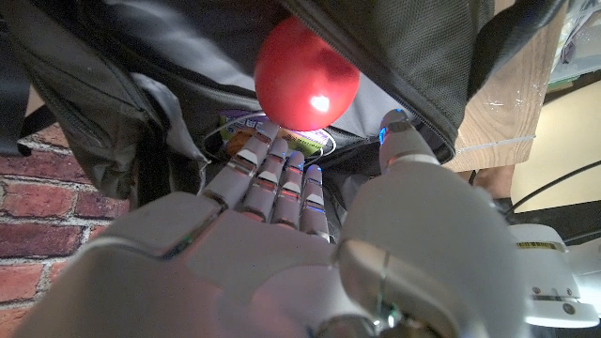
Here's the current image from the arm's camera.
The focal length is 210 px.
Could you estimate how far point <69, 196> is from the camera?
445 mm
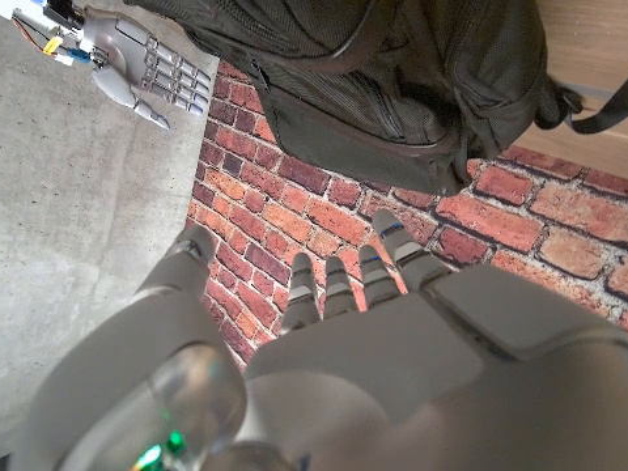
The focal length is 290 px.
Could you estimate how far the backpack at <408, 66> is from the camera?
188 mm
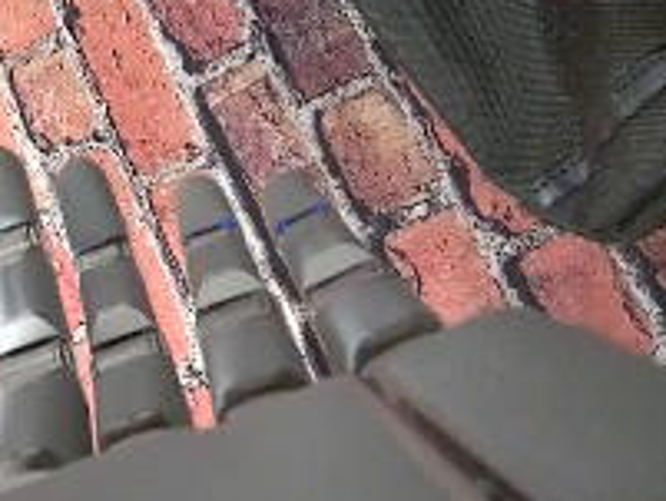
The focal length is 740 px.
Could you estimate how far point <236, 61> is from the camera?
610 mm
